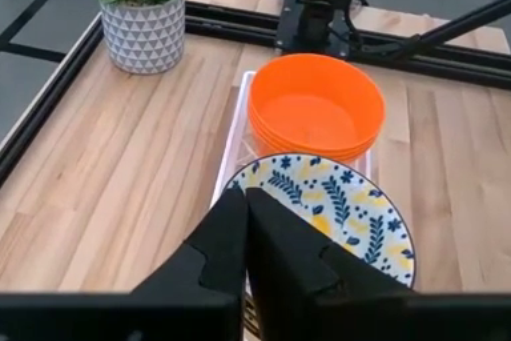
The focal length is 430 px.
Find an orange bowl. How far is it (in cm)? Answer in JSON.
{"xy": [316, 112], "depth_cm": 41.9}
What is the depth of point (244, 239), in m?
0.08
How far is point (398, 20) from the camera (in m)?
0.83
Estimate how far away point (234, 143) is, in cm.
61.6
